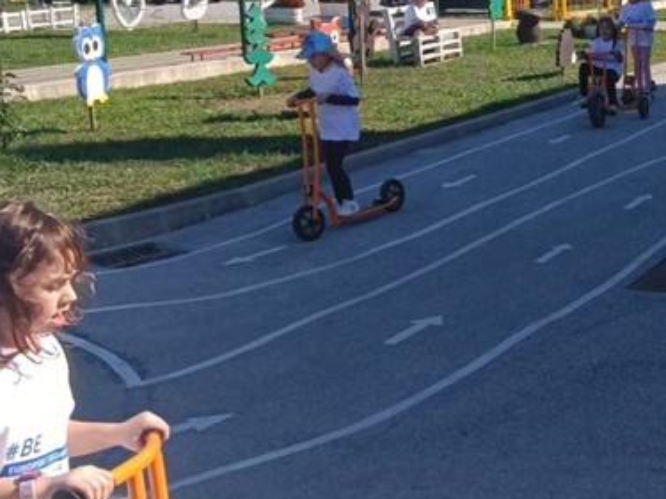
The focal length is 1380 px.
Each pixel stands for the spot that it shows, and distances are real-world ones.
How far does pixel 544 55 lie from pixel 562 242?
15106 mm

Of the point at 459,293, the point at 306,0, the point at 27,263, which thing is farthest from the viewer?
the point at 306,0

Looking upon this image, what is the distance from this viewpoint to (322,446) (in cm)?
699

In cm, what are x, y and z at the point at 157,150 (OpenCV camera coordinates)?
(-201, -115, 1599)

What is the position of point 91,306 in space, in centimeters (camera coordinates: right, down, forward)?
(-171, 40, 1004)

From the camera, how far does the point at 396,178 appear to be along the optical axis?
14039 millimetres

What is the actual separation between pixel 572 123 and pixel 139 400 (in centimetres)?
1142

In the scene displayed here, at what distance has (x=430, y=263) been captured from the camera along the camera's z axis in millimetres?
10859

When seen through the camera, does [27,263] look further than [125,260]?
No

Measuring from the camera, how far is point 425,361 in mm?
8307

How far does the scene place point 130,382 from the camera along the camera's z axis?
27.1 feet

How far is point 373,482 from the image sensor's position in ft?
21.2

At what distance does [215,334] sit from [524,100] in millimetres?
11546

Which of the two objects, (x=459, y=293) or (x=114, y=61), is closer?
(x=459, y=293)

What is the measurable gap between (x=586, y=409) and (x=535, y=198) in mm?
6177

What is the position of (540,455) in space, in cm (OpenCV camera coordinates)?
(100, 99, 666)

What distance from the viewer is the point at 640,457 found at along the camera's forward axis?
655 centimetres

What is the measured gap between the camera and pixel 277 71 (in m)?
23.7

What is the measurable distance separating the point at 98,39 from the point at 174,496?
12.0 m

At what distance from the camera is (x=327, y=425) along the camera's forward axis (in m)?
7.30

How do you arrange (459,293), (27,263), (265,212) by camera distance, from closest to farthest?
1. (27,263)
2. (459,293)
3. (265,212)

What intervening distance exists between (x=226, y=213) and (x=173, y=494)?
7.08 meters

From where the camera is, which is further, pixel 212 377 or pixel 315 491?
pixel 212 377
